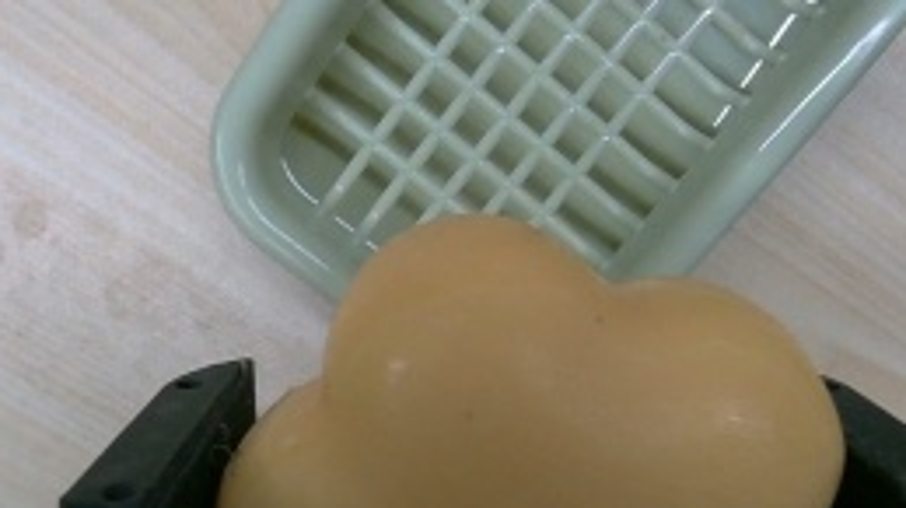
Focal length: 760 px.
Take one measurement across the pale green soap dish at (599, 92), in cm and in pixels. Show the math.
Physical span: about 11.2 cm
Edges: (215, 120), (820, 120)
Apparent span = 820 - 215 = 605 px
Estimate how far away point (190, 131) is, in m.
0.165
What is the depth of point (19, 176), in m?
0.168
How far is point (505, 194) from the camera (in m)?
0.163
